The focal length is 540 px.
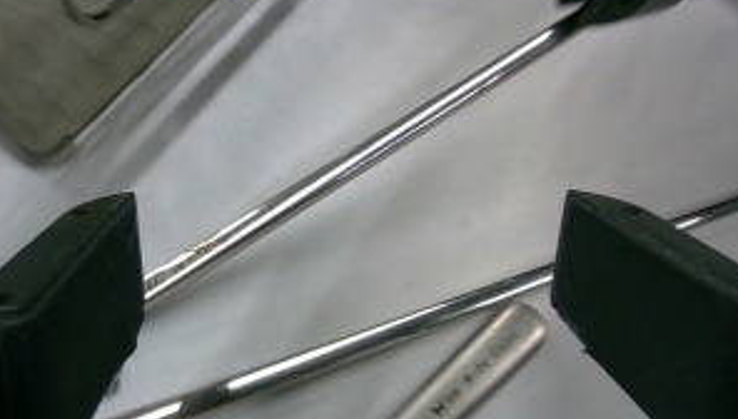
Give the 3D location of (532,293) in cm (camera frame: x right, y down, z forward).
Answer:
(4.3, 2.2, 15.1)

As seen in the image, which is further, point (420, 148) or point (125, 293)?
point (420, 148)

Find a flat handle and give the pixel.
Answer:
[457,400]

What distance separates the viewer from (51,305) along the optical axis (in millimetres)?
62

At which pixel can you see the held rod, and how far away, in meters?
(365, 150), 0.164 meters

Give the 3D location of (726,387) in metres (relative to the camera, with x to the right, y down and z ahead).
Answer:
(0.043, 0.021, 0.072)

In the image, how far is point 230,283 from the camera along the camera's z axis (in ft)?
0.473

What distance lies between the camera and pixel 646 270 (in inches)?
3.21

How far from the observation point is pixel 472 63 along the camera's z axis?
18.1 centimetres

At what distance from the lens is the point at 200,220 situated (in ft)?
0.493

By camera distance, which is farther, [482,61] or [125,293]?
[482,61]

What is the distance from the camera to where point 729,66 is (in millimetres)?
190

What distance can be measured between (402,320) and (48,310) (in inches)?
3.82

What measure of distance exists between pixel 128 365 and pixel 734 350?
124 millimetres

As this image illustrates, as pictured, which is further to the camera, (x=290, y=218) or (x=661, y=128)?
(x=661, y=128)

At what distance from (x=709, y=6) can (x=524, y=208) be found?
0.362 ft

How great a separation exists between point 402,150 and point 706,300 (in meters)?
0.102

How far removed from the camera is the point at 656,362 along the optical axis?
8.1cm

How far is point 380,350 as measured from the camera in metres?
0.141
